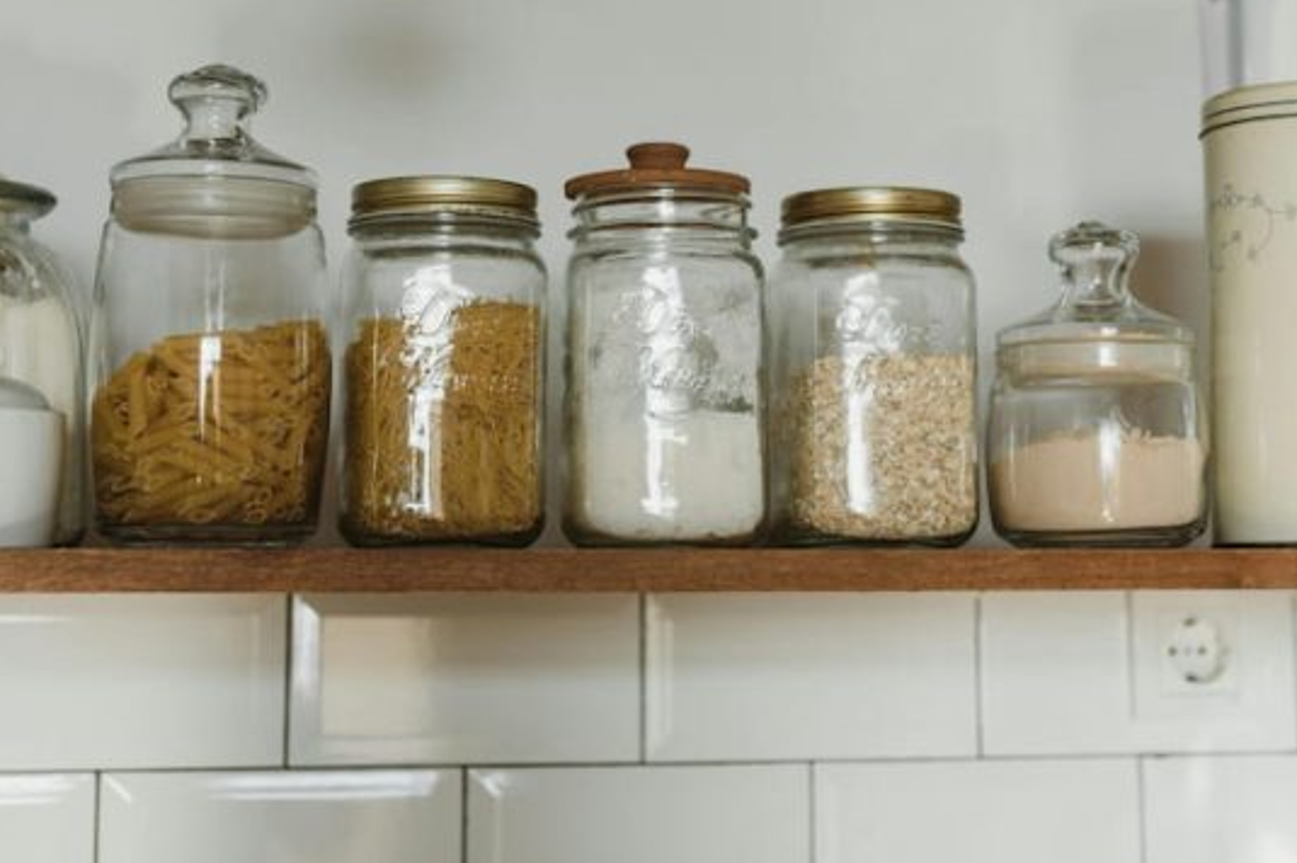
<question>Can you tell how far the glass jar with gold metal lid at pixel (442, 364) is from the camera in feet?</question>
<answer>5.4</answer>
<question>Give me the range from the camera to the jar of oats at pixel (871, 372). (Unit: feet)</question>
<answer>5.5</answer>
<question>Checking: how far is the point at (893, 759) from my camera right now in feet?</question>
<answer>6.3</answer>
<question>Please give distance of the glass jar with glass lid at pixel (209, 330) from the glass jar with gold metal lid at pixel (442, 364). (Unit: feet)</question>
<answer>0.4</answer>
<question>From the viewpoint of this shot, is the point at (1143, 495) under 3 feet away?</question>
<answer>Nope</answer>
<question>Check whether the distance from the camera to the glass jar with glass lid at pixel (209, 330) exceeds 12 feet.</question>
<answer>Nope</answer>
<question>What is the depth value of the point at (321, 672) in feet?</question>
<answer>6.1</answer>
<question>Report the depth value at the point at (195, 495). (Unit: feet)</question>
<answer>5.3</answer>
